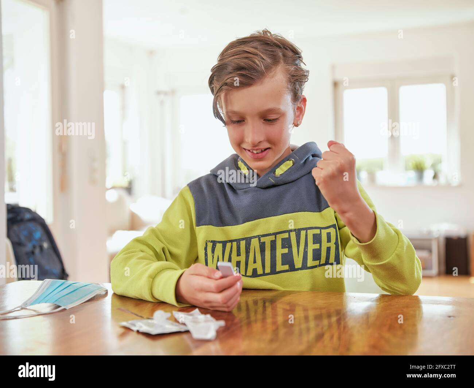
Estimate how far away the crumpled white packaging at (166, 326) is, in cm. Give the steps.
Edge pixels: (120, 323), (216, 333)
Physical span ≈ 14.9 cm
Apparent span = √((216 - 120)² + (333 - 323)²) = 97 px
Focal length ≈ 510 px
Depth = focal length · physical span / apparent span = 510 · 14.9 / 97 = 78.3 cm
